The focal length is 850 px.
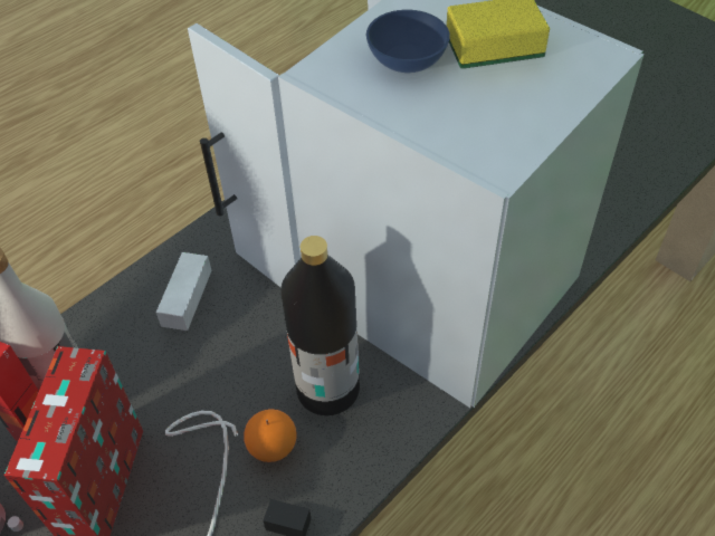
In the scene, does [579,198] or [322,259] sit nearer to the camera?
[322,259]

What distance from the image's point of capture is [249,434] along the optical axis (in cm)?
109.4

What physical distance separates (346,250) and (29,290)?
1.264ft

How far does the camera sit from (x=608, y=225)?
1368mm

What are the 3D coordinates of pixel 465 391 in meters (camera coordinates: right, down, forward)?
(0.146, 0.167, 1.146)

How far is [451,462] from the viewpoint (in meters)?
1.994

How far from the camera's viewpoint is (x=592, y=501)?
75.71 inches

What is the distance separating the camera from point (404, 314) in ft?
3.668

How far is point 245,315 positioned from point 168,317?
0.364ft

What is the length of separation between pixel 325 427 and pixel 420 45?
51.8cm

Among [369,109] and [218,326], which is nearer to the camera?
[369,109]

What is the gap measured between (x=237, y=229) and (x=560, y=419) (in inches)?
43.68

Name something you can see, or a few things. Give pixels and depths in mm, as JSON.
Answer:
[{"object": "block", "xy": [183, 292], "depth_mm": 1258}, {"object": "box", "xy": [77, 446], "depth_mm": 951}, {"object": "sponge", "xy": [496, 32], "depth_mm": 936}]

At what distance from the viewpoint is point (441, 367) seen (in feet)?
3.763

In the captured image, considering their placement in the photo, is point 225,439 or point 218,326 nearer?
point 225,439

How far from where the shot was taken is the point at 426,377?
3.925ft

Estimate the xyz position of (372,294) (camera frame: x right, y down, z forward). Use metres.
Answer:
(0.020, 0.035, 1.141)

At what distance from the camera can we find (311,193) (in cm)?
107.6
